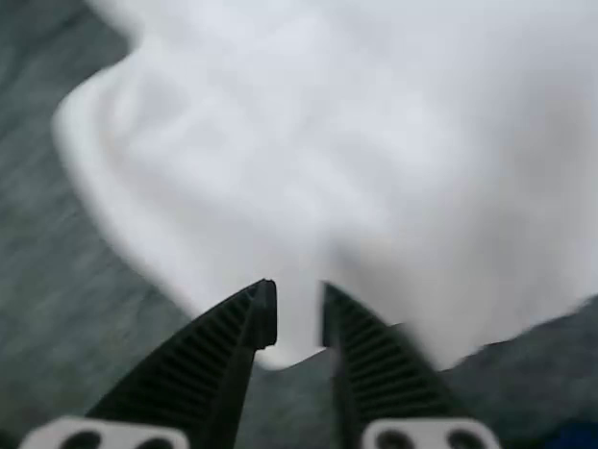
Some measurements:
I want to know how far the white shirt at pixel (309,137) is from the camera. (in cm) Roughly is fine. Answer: 16 cm
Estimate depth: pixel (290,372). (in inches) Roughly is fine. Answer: 7 in
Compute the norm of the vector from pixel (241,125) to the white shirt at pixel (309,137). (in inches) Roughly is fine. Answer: 1 in
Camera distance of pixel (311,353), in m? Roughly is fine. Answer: 0.18 m
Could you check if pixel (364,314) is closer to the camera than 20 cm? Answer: Yes
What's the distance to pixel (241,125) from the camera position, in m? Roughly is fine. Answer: 0.15 m
